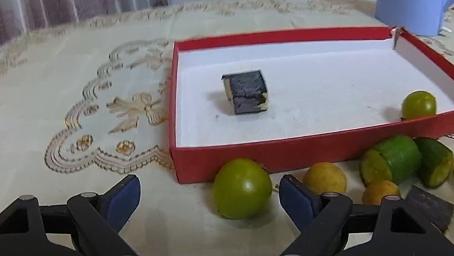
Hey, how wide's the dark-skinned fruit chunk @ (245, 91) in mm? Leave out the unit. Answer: 34
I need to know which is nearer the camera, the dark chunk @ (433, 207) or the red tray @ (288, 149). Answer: dark chunk
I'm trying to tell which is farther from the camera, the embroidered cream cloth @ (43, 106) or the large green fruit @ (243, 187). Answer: embroidered cream cloth
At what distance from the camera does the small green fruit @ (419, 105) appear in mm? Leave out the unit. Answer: 192
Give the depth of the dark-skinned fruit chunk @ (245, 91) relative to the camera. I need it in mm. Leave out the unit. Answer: 226
